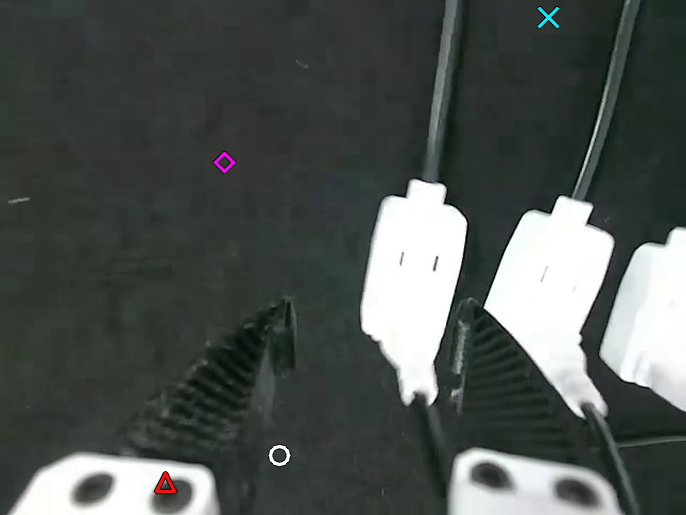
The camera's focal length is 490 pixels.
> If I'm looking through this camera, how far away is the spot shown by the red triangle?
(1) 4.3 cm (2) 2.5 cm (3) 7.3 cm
3
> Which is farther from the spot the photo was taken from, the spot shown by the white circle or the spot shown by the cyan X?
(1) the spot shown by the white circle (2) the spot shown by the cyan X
1
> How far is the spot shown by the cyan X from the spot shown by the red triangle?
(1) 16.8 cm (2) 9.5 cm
1
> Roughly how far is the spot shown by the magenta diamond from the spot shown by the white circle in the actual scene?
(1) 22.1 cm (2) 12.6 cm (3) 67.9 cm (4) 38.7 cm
2
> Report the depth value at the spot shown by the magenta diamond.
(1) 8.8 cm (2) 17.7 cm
2
